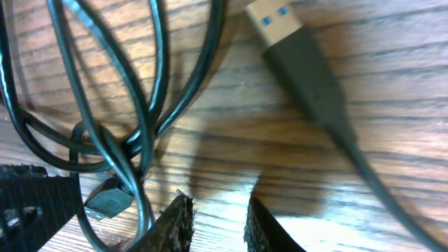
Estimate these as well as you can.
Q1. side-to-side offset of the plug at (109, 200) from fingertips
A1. 5.3 cm left

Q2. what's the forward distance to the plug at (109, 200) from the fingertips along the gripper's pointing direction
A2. 1.0 cm

